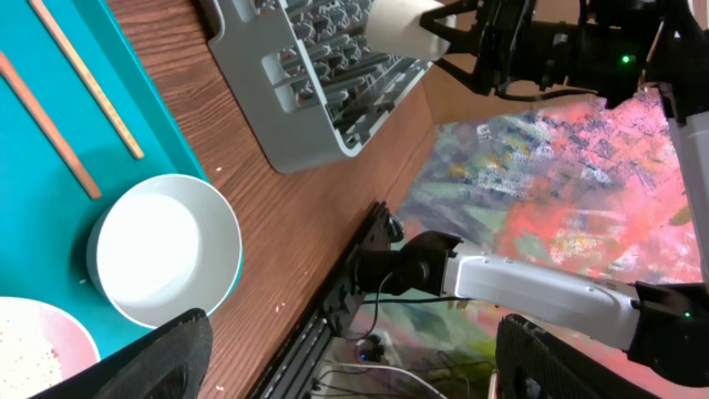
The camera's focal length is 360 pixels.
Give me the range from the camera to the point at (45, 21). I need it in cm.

About 25.5 centimetres.

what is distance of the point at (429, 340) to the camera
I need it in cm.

About 147.7 centimetres.

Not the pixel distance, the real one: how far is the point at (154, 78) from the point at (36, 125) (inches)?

About 4.2 inches.

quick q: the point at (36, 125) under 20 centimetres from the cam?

No.

